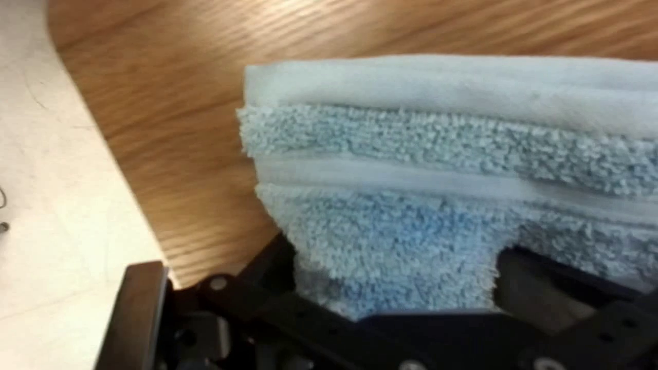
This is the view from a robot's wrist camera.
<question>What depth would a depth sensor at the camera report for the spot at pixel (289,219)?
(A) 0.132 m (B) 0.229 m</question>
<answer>A</answer>
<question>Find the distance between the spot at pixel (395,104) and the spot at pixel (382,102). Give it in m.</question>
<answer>0.004 m</answer>
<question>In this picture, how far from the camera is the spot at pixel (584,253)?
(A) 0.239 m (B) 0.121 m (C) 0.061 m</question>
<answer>B</answer>
